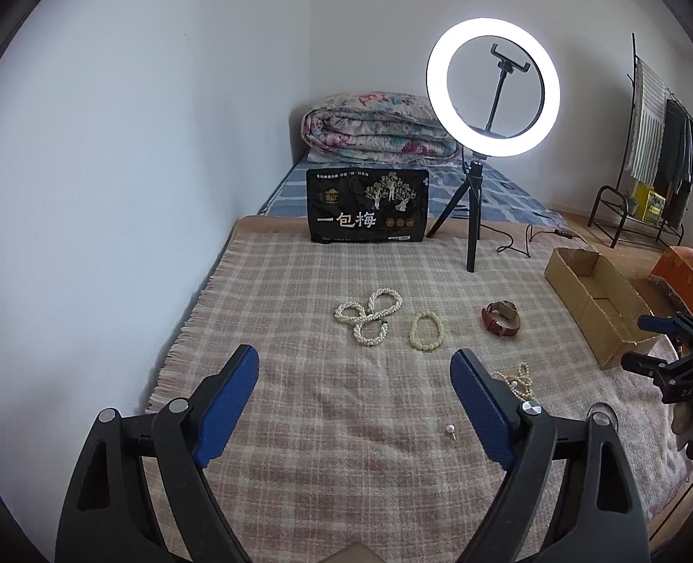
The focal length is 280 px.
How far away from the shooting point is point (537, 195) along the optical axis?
162.4 centimetres

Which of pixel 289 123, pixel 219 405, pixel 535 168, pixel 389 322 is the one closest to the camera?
pixel 219 405

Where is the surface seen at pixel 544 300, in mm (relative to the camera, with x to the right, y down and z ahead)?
(354, 35, 405)

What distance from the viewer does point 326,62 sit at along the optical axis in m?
1.180

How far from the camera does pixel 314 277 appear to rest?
0.454 meters

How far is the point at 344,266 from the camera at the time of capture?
481 millimetres

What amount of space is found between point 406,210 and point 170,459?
1.737ft

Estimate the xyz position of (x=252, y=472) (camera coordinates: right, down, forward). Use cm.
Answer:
(-9.3, 18.7, 21.3)

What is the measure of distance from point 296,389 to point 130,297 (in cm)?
23.2

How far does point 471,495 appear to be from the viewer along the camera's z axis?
0.188 metres

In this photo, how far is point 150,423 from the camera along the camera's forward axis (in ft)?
0.205

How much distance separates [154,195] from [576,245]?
37.02 inches

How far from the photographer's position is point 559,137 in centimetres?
131.3

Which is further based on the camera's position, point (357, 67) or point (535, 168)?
point (535, 168)

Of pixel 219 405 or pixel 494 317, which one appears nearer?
pixel 219 405

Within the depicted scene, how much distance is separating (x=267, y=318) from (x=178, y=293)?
0.503 feet

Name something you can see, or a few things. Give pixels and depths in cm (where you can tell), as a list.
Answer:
- checked blanket [284, 284]: 44.1 cm
- black bag [368, 206]: 51.3 cm
- ring light [492, 87]
- pale bead bracelet [426, 332]
- lone pearl [451, 429]: 24.9 cm

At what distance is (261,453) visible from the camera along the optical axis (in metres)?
0.229
